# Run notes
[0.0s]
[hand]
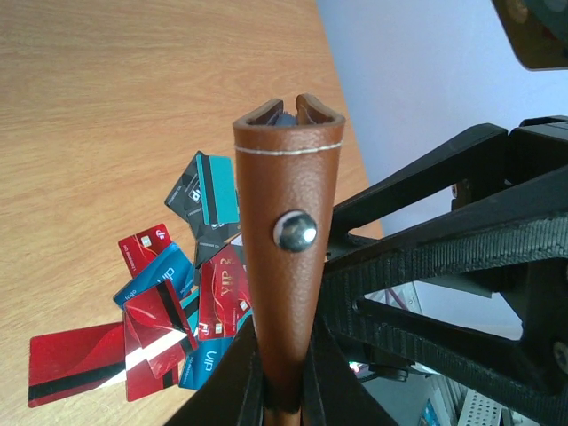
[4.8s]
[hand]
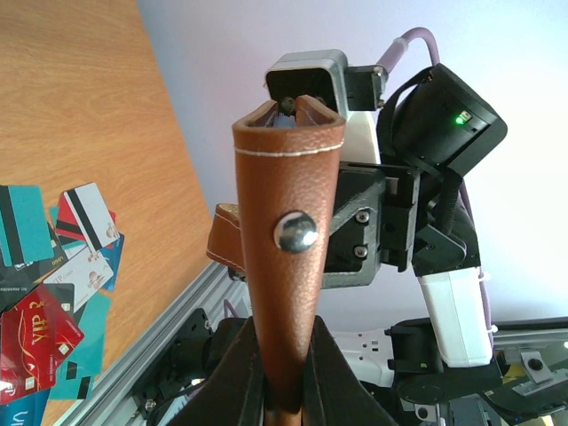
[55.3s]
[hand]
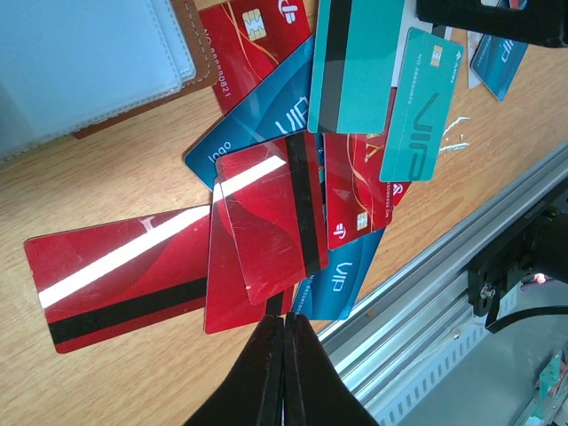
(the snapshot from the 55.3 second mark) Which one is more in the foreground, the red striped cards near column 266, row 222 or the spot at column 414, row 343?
The red striped cards near column 266, row 222 are nearer the lens.

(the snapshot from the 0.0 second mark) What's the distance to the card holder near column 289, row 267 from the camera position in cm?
Estimated at 5.8cm.

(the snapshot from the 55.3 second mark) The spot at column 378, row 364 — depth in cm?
27.8cm.

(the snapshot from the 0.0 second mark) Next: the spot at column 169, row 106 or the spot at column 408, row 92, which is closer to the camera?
The spot at column 169, row 106 is closer.

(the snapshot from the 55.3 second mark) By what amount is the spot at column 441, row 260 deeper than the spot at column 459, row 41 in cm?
Looks like 8.1cm.

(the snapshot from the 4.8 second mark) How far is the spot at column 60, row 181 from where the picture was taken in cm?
Roughly 43.1cm from the viewpoint.

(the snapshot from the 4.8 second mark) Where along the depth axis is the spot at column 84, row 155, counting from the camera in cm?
That's 47.3cm.

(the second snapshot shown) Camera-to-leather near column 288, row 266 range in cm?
I'd say 5.6cm.

